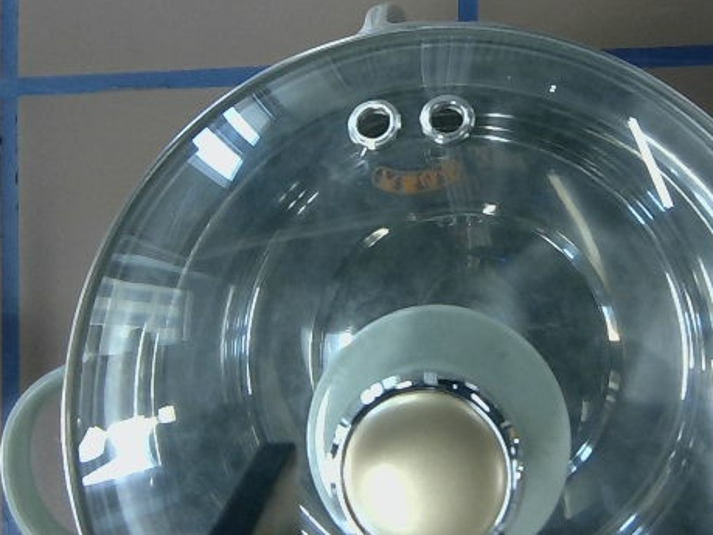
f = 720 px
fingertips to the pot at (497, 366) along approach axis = 19 mm
